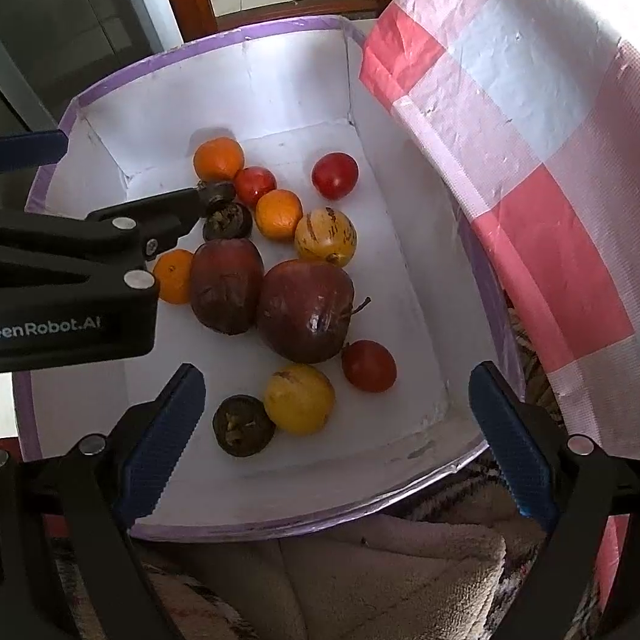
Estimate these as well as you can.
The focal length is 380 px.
(1) What's the camera depth reading for the plaid blanket at <397, 566>? Tell me briefly.
Solution: Approximately 0.146m.
(2) How wide is the yellow fruit at <300, 398>, so I know how far to open the claw? Tell me briefly.
Solution: It's about 0.043m across.
(3) Tell me the distance from the viewpoint to the yellow fruit at <300, 398>. Tell me briefly.
Solution: That's 0.216m.
(4) Say how far the plaid blanket at <397, 566> is from the red-and-white checked plastic sheet at <610, 170>. Tell me briefly.
Solution: Just about 0.195m.
(5) How far is the red-and-white checked plastic sheet at <610, 170> from where the picture was taken? Tell me briefly.
Solution: Close to 0.076m.
